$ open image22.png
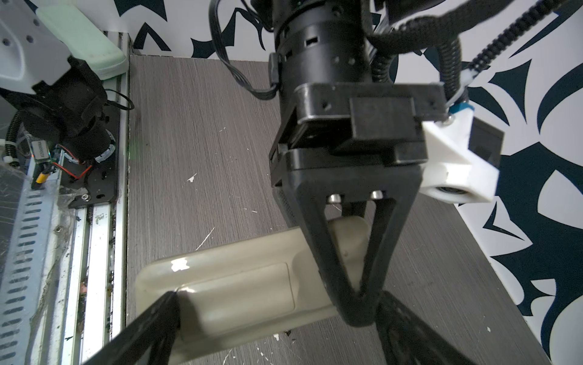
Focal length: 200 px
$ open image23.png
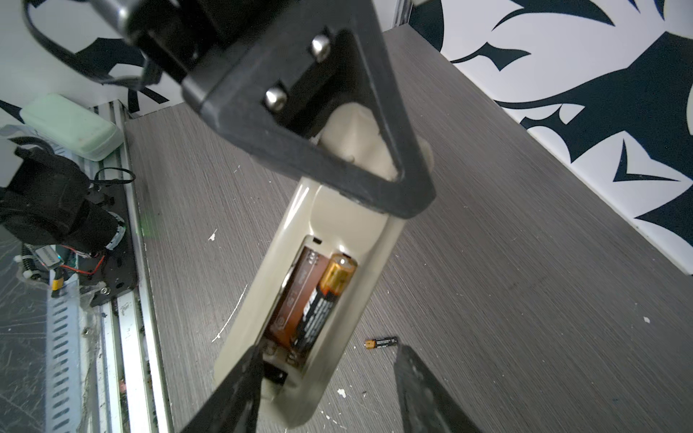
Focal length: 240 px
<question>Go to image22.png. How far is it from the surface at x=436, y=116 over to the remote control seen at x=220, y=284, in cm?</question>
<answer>Approximately 12 centimeters</answer>
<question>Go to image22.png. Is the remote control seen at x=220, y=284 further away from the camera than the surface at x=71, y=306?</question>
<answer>No</answer>
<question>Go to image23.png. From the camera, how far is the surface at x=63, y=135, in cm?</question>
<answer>Approximately 42 centimeters</answer>
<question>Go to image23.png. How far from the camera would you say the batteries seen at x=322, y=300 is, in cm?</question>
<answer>Approximately 9 centimeters</answer>
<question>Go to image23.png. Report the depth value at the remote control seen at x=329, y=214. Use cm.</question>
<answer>Approximately 9 centimeters</answer>
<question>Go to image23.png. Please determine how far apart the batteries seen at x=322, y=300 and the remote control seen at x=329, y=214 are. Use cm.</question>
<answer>Approximately 3 centimeters</answer>
